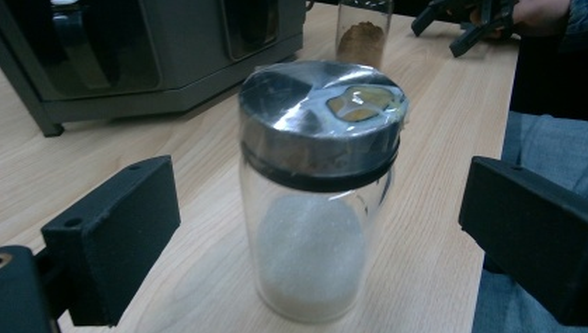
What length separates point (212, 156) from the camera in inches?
9.45

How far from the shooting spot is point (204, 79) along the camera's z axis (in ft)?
0.919

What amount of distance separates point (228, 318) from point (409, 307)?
0.086m

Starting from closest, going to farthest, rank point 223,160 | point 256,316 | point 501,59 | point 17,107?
point 256,316 < point 223,160 < point 17,107 < point 501,59

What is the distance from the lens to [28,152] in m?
0.245

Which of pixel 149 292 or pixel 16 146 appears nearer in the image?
pixel 149 292

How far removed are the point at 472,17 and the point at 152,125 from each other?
0.458 meters

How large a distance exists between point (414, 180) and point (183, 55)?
208 millimetres

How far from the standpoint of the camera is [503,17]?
1.254ft

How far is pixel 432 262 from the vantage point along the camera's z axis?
0.165 m

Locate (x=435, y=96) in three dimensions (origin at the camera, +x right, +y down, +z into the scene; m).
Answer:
(0.147, -0.073, 0.315)

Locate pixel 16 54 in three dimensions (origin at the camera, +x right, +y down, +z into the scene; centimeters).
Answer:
(-20.5, -8.3, 22.4)

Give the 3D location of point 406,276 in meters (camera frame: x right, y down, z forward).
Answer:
(0.059, 0.057, 0.158)

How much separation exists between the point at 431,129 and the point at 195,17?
8.74 inches

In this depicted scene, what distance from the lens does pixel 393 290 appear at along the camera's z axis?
15.2cm

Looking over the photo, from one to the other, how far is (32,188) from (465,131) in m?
0.339

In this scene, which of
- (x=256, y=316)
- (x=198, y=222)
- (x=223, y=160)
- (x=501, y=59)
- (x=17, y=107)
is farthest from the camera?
(x=501, y=59)

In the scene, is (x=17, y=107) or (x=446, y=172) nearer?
(x=446, y=172)

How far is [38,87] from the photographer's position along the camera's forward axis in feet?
0.794

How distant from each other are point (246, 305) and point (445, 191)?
148 mm

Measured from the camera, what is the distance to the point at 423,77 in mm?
352

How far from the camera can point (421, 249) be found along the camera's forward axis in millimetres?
171

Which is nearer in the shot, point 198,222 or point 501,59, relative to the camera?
point 198,222
